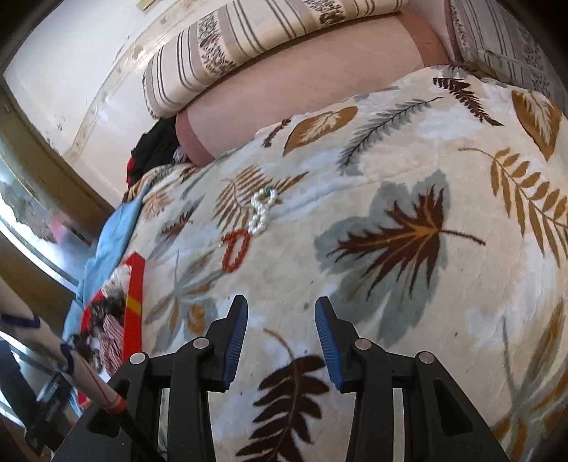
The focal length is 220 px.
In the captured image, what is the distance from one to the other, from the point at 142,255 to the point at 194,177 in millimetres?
241

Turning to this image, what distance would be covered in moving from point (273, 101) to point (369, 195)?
39.4cm

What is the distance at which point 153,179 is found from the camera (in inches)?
24.96

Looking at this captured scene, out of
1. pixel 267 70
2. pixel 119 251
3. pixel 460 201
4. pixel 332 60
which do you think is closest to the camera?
pixel 460 201

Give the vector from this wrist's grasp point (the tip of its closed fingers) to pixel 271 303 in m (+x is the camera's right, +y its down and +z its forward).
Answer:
(-0.009, 0.015, 0.061)

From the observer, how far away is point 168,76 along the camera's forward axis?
0.392 metres

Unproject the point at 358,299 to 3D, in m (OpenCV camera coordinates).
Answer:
(0.058, 0.040, 0.152)

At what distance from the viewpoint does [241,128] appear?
0.503 metres

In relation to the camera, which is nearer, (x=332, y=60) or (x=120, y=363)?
(x=120, y=363)

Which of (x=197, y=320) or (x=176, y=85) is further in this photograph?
(x=176, y=85)

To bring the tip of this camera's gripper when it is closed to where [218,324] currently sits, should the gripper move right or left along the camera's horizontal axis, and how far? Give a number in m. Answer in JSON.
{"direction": "left", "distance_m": 0.029}

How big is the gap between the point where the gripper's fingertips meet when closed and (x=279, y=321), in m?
0.053

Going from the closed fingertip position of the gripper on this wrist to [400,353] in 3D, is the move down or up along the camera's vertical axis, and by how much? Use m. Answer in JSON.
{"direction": "down", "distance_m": 0.033}

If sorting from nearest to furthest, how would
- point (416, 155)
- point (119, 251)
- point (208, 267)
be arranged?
point (416, 155) → point (208, 267) → point (119, 251)

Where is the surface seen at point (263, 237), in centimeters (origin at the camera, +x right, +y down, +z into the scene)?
(-1.9, -0.9, 24.6)

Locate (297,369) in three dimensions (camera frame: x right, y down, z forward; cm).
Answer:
(1.3, 9.1, 14.2)

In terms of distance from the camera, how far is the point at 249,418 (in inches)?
5.10

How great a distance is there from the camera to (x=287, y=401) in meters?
0.128

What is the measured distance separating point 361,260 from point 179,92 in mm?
566

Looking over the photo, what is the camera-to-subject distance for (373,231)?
17.8 centimetres

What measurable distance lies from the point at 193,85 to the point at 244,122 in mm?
173

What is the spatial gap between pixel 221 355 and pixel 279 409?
0.320ft

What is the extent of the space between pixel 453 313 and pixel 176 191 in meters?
0.620

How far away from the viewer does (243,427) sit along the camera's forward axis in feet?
0.412

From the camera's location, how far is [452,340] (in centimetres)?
9.7

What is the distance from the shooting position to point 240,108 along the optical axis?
1.523 ft
